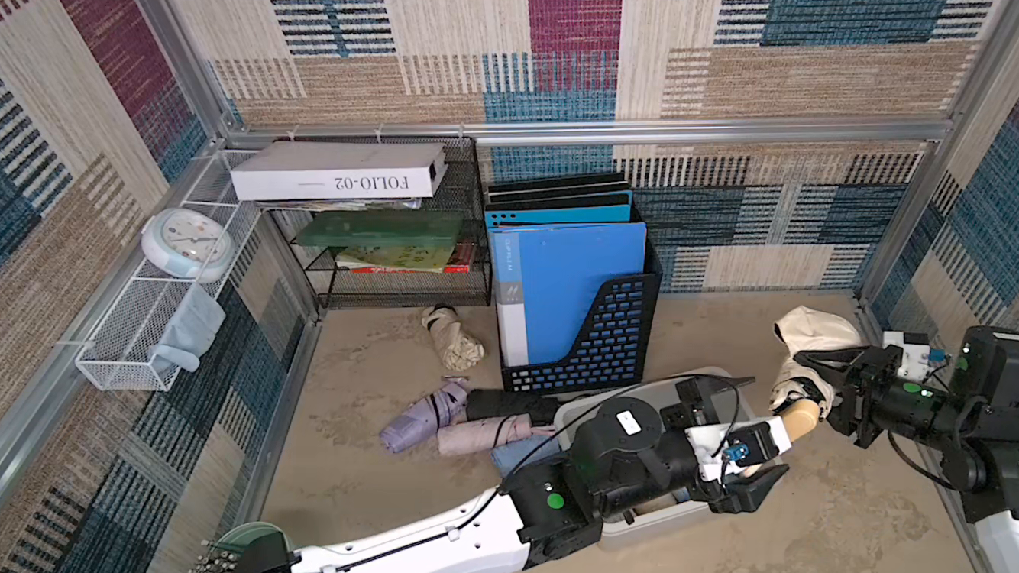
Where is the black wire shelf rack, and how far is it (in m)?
(434, 250), 1.040 m
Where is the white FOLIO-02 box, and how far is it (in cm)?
(419, 168), 80.6 cm
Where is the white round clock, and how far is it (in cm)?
(193, 246), 76.6 cm
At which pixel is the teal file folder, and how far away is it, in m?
(614, 206), 0.956 m
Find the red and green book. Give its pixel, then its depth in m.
(458, 259), 1.035 m
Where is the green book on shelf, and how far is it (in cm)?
(339, 229), 99.4 cm
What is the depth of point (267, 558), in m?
0.433
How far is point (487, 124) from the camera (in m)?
0.960
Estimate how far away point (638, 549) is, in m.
0.893
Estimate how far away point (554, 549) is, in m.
0.504
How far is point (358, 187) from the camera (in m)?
0.805
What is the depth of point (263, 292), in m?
1.098
